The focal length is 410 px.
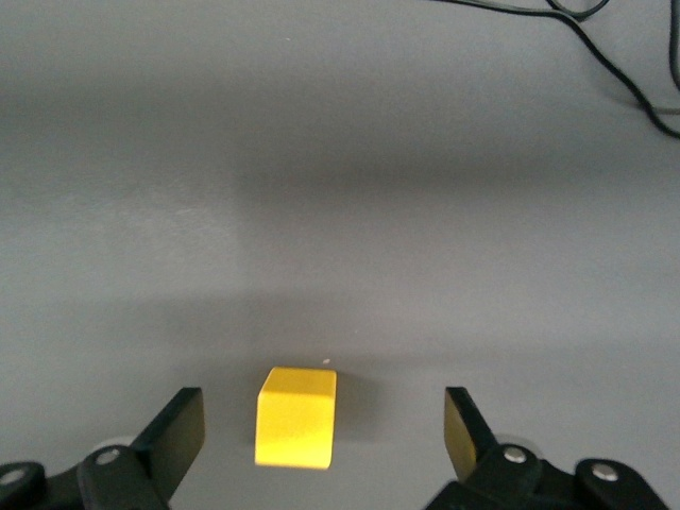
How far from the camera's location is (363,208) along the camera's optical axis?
0.31 meters

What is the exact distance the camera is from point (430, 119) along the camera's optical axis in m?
0.31

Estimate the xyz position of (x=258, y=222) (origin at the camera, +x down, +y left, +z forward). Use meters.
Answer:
(-0.026, 0.064, 0.312)

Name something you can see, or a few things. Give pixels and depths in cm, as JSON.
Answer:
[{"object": "block", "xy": [296, 418], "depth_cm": 26.7}]

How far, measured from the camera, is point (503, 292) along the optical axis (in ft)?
1.03

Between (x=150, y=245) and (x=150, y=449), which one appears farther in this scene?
(x=150, y=245)

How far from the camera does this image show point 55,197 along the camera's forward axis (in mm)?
313

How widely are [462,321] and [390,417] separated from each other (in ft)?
0.31

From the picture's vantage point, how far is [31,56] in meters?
0.31

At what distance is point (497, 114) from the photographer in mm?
306

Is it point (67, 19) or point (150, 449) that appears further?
point (67, 19)

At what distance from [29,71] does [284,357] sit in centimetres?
29.1

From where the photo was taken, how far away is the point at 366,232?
0.31m

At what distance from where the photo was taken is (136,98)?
0.31 m

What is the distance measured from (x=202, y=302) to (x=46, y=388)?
143 mm

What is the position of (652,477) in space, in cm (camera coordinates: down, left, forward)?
(17.3, -24.3, 32.0)

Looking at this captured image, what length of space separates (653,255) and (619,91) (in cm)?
12.6
